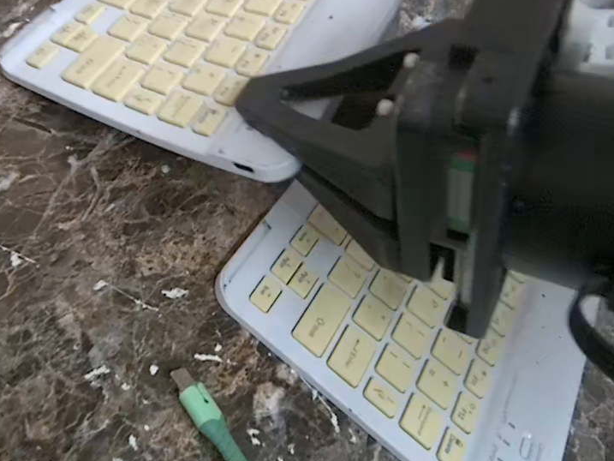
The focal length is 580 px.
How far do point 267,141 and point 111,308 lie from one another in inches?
3.21

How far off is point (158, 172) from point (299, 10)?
0.090 meters

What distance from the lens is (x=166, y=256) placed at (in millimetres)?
226

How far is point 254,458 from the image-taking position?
203 millimetres

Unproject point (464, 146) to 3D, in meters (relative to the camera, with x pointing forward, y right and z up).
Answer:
(0.143, 0.036, 0.019)

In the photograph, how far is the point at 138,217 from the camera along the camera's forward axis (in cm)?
23.0

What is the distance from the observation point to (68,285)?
0.670 ft

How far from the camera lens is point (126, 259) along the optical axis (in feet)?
0.717

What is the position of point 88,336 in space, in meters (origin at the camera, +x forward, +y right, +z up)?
(0.199, -0.079, -0.035)

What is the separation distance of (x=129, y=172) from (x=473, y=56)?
0.490 feet

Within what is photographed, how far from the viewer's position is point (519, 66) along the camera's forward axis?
139mm

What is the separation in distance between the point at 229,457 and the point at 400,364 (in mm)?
83

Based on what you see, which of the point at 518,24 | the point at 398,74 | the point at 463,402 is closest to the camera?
the point at 518,24

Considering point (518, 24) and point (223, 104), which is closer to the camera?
point (518, 24)

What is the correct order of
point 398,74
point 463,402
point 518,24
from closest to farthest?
1. point 518,24
2. point 398,74
3. point 463,402

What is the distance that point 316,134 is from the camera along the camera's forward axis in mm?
186

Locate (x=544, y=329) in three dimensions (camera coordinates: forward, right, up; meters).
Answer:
(0.284, 0.107, -0.042)

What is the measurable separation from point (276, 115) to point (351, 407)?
0.107m

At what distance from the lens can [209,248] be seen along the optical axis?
237mm

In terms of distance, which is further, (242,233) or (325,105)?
(242,233)

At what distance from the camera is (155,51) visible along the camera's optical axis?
241 millimetres

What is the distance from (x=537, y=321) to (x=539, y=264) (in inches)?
5.10
